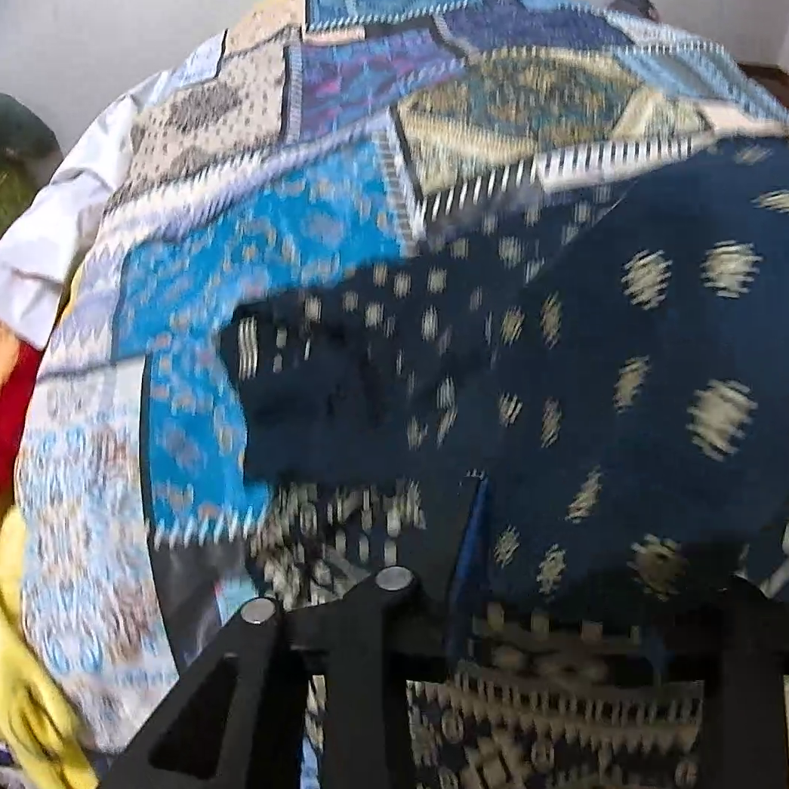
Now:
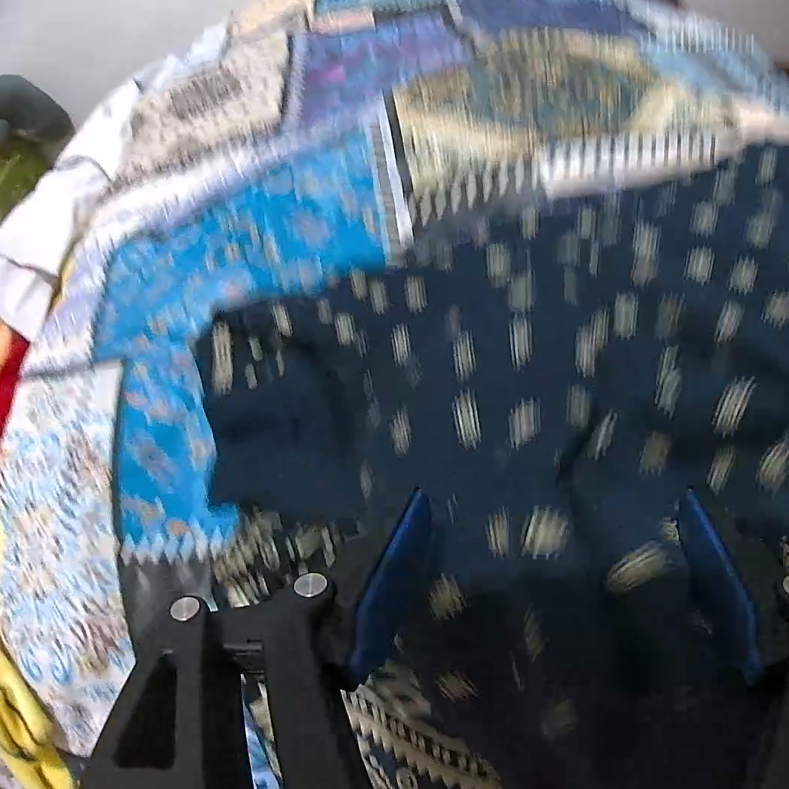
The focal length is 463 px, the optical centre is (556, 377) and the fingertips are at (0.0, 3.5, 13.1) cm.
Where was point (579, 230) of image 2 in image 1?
[576, 217]
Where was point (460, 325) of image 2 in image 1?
[480, 303]
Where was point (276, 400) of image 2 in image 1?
[308, 382]
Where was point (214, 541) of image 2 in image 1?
[247, 520]
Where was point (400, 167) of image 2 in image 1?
[409, 171]
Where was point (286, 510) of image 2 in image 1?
[324, 481]
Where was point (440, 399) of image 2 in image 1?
[475, 370]
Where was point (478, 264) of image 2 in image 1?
[490, 249]
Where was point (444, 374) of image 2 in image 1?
[477, 347]
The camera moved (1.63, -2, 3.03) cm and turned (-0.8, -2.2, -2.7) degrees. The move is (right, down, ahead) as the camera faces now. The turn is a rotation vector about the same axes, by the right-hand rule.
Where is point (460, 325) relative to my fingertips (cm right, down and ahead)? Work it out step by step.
In image 1: (480, 303)
Lens distortion: small
Corrected for the turn = (480, 303) rotated by (0.8, 2.2, 2.7) degrees = (502, 294)
Parallax in x = 502 − 460 = 42 px
Pixels from centre = 502 − 556 = -54 px
Depth = (focal length × move right − pixels from centre × move ahead) ÷ parallax = (463 × 1.63 − (-54) × 3.03) ÷ 42 = (754.69 − (-163.62)) ÷ 42 = 918.31 ÷ 42 = 21.9 cm
Right of the camera = (x − centre x) × depth ÷ focal length = (460 − 556) × 21.9 ÷ 463 = -4.5 cm
Down from the camera = (y − centre y) × depth ÷ focal length = (325 − 377) × 21.9 ÷ 463 = -2.5 cm
From the fingertips = (right, down, depth) − fingertips = (-4.5, -2.5, 21.9) − (0.0, 3.5, 13.1) = (-4.5, -6.0, 8.8) cm
Would the fingertips close on that exact spot? no
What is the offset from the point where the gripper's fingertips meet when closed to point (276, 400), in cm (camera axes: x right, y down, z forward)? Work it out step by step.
In image 1: (308, 382)
Lens distortion: too large to triangulate
Depth ≈ 21.8 cm
Right of the camera ≈ -15.2 cm
Down from the camera ≈ 1.3 cm
From the fingertips = (right, down, depth) − fingertips = (-15.2, 1.3, 21.8) − (0.0, 3.5, 13.1) = (-15.2, -2.2, 8.7) cm
Would the fingertips close on that exact spot? no
